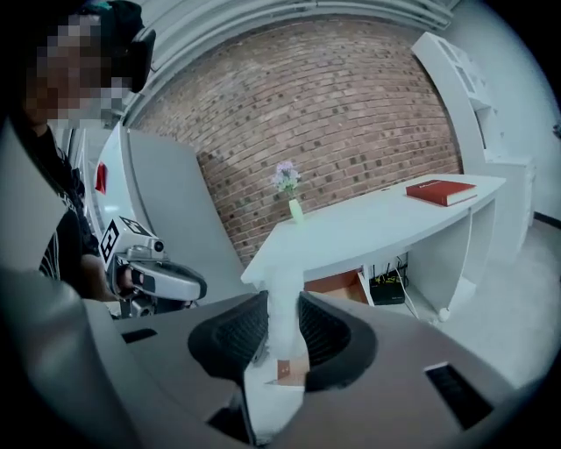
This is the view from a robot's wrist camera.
Is pixel (x=245, y=166) out past 0.4 metres from the camera? True or false? -> true
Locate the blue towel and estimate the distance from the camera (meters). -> no blue towel in view
how far is it pixel (x=344, y=165) to pixel (x=316, y=145)
(in meters) Digits only. -> 0.230
At what distance from the camera does the black box appear in meters? Digits only. -> 0.828
